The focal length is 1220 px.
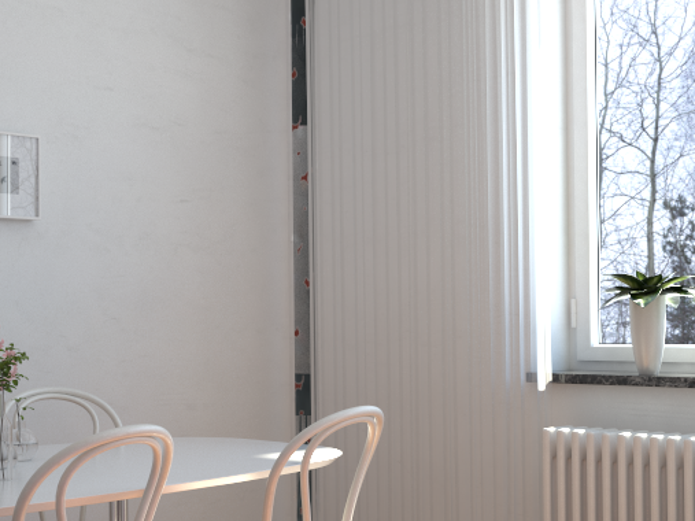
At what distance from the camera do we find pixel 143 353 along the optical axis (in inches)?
165

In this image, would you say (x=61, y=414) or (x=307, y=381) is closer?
(x=61, y=414)

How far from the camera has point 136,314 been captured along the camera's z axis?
4170 mm

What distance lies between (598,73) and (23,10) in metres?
1.89

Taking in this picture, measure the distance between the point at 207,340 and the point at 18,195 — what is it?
96 cm

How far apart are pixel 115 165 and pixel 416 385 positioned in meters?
1.28

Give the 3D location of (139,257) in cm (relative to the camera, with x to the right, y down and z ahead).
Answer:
(-72, -1, 419)

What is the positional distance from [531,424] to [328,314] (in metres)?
0.94

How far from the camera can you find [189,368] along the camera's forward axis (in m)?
4.34

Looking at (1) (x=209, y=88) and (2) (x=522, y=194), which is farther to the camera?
(1) (x=209, y=88)

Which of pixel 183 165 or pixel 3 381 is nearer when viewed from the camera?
pixel 3 381

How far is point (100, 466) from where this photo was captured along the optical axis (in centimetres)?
277

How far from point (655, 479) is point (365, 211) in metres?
1.44

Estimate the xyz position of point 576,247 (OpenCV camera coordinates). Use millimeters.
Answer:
(754, -41, 4135)

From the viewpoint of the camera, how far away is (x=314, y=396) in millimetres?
4505

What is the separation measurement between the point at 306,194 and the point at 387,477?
1.13 meters

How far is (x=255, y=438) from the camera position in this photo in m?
4.57

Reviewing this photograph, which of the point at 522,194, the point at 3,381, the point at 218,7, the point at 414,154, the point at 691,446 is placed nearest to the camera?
the point at 3,381

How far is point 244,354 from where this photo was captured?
4.54 meters

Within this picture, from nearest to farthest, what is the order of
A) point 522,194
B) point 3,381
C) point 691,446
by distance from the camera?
point 3,381 → point 691,446 → point 522,194

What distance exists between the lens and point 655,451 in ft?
11.3

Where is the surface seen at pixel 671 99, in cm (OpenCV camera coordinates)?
(101, -50, 397)

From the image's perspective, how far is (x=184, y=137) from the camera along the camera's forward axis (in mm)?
4368
